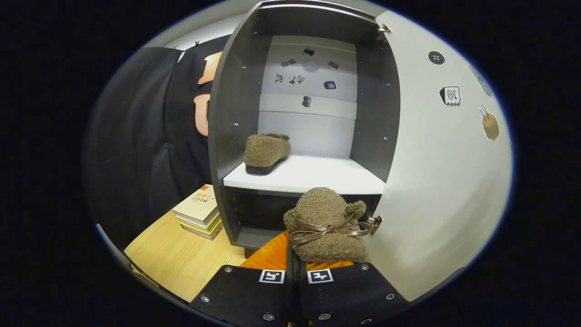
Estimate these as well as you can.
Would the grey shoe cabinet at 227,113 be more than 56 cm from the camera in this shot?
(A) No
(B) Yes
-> A
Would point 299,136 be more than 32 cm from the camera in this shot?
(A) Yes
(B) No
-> A
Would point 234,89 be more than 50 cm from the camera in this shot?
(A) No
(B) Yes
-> A
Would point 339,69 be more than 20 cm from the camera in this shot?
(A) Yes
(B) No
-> A
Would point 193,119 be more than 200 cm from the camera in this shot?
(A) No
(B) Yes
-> A
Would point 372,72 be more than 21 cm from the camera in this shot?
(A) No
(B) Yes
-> B
